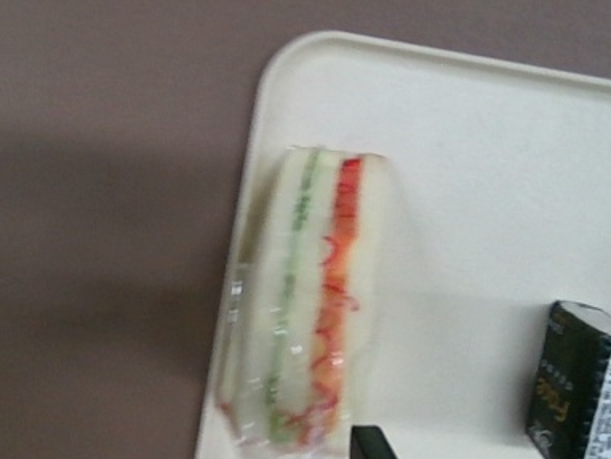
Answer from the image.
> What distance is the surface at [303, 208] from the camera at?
Approximately 27.6 cm
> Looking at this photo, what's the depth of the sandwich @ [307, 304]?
Approximately 25.6 cm
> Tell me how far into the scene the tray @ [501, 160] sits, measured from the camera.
Approximately 31.8 cm
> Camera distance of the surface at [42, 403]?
Approximately 33.8 cm
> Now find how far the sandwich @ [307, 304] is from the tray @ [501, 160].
Approximately 13.2 cm
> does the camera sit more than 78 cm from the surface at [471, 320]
No
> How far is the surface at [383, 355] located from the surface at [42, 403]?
Approximately 19.2 cm
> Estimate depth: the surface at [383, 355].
Approximately 33.3 cm
